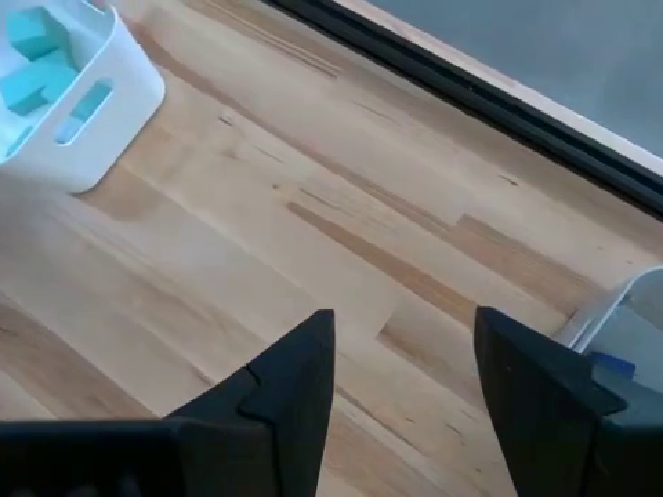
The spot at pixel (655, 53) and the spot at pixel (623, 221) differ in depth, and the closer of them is the spot at pixel (623, 221).
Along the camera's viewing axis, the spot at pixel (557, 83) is 1277 mm out.
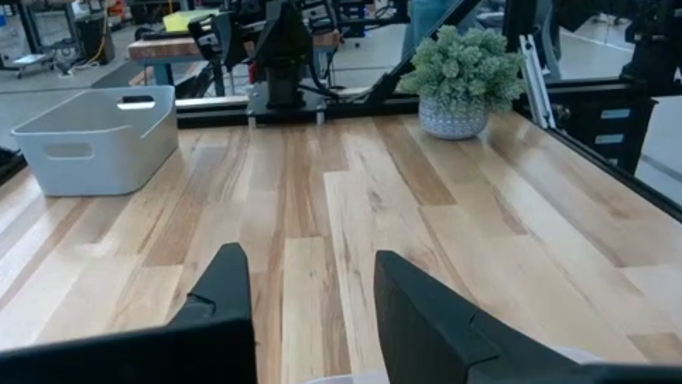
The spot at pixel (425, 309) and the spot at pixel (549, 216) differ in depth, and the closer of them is the spot at pixel (425, 309).
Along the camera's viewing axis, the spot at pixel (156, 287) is 359 mm out.
